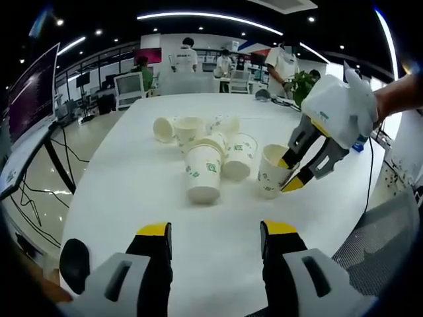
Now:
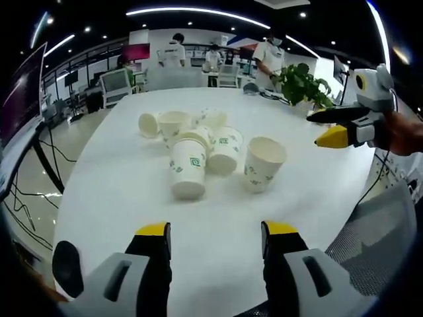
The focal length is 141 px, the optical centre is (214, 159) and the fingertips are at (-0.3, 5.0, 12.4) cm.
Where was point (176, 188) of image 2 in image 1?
[191, 192]
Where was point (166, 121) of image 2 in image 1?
[182, 127]
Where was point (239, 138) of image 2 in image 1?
[253, 145]
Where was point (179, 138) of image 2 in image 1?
[195, 144]
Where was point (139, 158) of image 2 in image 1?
[153, 162]
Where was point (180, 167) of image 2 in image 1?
[196, 172]
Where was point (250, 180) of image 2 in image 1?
[263, 186]
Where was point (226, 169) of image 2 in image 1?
[240, 175]
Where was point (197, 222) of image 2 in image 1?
[211, 226]
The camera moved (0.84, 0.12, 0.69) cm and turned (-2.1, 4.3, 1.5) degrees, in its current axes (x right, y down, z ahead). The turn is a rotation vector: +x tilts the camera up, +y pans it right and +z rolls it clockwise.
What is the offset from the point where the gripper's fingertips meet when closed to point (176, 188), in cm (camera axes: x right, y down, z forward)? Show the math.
In image 1: (191, 192)
Lens distortion: small
With the camera's turn undone = (191, 192) rotated by (2.1, -4.3, -1.5) degrees = (181, 188)
Disparity in x = 181 − 176 = 5 px, too small to triangulate
Depth by eye ≈ 20.2 cm
Right of the camera ≈ -5.8 cm
Down from the camera ≈ 4.4 cm
From the fingertips = (right, down, depth) − fingertips = (-5.8, 4.4, 20.2) − (-0.3, 5.0, 12.4) = (-5.5, -0.6, 7.8) cm
Between the fingers? no
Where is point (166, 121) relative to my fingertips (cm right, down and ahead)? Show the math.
In image 1: (182, 127)
Lens distortion: small
With the camera's turn undone = (182, 127) rotated by (2.1, -4.3, -1.5) degrees = (169, 122)
Disparity in x = 169 − 166 = 3 px, too small to triangulate
Depth by eye ≈ 28.2 cm
Right of the camera ≈ -10.3 cm
Down from the camera ≈ -8.1 cm
From the fingertips = (right, down, depth) − fingertips = (-10.3, -8.1, 28.2) − (-0.3, 5.0, 12.4) = (-10.0, -13.1, 15.8) cm
Between the fingers? no
